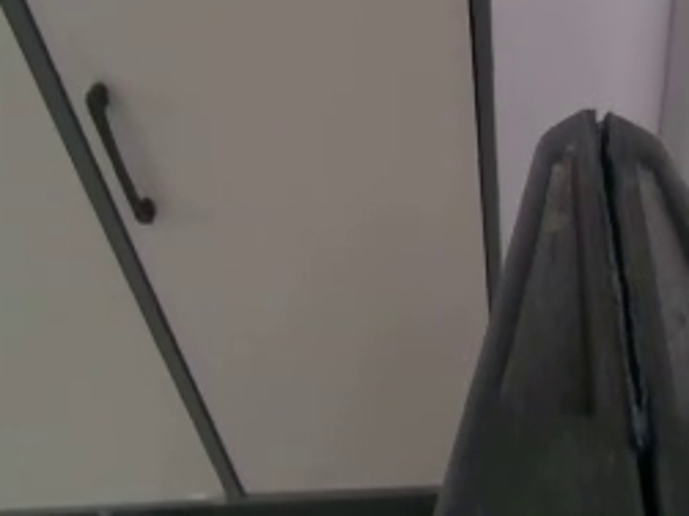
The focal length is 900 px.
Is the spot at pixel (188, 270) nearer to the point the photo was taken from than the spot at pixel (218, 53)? no
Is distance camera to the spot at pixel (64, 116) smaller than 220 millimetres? no
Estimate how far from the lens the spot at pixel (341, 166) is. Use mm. 568 millimetres
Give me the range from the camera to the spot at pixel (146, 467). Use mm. 841 millimetres
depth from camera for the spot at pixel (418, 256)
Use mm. 621 millimetres
